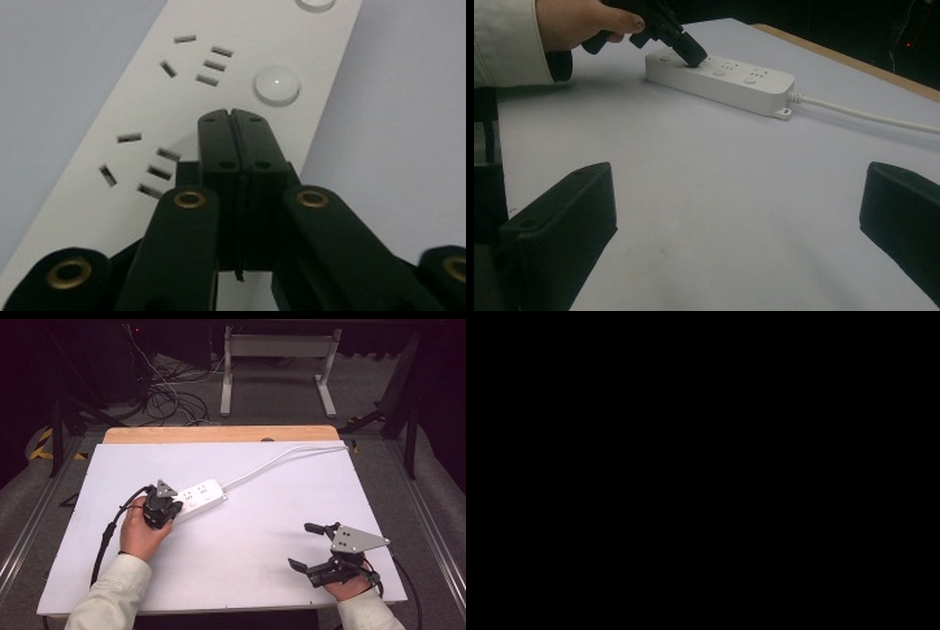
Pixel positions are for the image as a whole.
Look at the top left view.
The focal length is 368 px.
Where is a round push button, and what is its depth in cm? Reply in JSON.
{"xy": [277, 85], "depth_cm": 12.3}
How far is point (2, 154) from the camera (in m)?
0.155
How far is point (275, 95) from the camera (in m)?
0.121
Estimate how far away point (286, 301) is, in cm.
7.9
